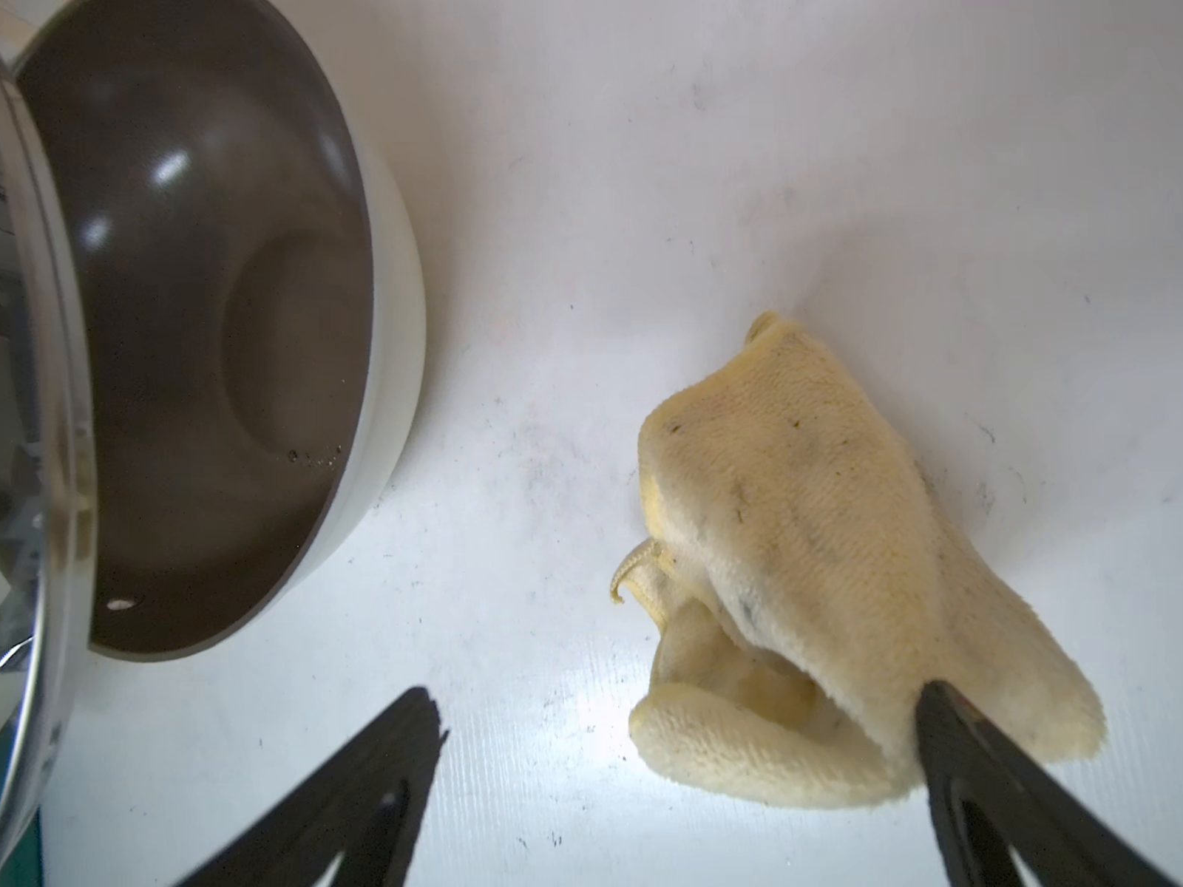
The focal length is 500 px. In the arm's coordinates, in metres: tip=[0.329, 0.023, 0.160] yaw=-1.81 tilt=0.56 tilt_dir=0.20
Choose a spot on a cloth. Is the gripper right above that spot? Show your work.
Cloth: pixel (812, 538)
Spot straight below the gripper: (745, 560)
Error right in the image ≈ 0.028 m
Error up in the image ≈ 0.028 m
Image right, in the arm's axes = (cos(yaw), sin(yaw)) = (cos(-1.81), sin(-1.81)) = (-0.237, -0.972)
Image up, in the arm's axes = (-sin(yaw), cos(yaw)) = (0.972, -0.237)
Move = error right × image right + error up × image up = 0.028 × (-0.237, -0.972) + 0.028 × (0.972, -0.237) = (0.021, -0.034) m
Goal = tip + move = (0.329, 0.023) + (0.021, -0.034) = (0.350, -0.011) m
Length of the move = √(0.021² + (-0.034)²) = 0.040 m
Lined up (within 0.02 m)? 0.040 ≥ 0.02, so no
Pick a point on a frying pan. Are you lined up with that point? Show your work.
Frying pan: pixel (214, 345)
Spot straight below the gripper: (745, 560)
Error right in the image ≈ -0.335 m
Error up in the image ≈ 0.111 m
Image right, in the arm's axes = (cos(yaw), sin(yaw)) = (cos(-1.81), sin(-1.81)) = (-0.237, -0.972)
Image up, in the arm's axes = (-sin(yaw), cos(yaw)) = (0.972, -0.237)
Move = error right × image right + error up × image up = -0.335 × (-0.237, -0.972) + 0.111 × (0.972, -0.237) = (0.187, 0.299) m
Goal = tip + move = (0.329, 0.023) + (0.187, 0.299) = (0.516, 0.322) m
Length of the move = √(0.187² + 0.299²) = 0.353 m
Lined up (within 0.02 m)? 0.353 ≥ 0.02, so no
